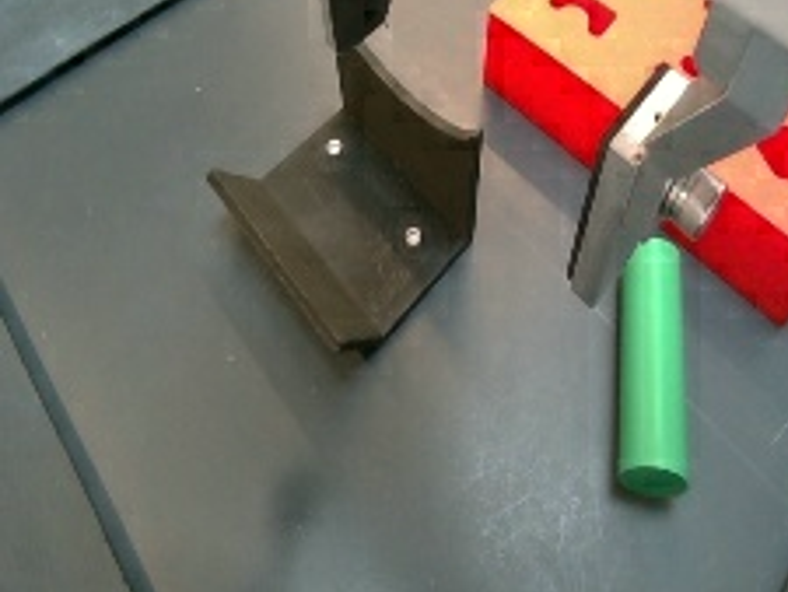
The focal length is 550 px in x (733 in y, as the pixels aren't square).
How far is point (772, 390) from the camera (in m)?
0.302
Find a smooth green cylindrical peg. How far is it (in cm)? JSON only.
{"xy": [653, 464], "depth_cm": 25.2}
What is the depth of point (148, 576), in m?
0.257
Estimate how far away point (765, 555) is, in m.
0.264
